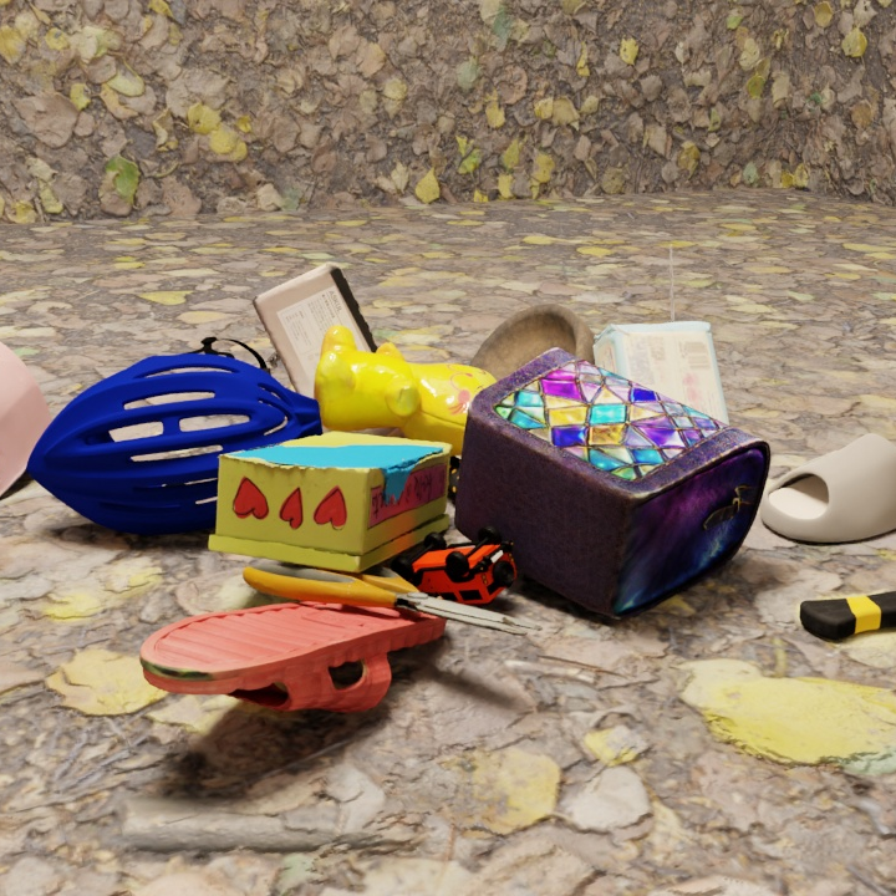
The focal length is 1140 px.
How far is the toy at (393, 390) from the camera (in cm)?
106.7
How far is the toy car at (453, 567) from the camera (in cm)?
86.9
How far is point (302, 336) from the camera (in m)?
1.09
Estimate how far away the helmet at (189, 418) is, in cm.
102.4
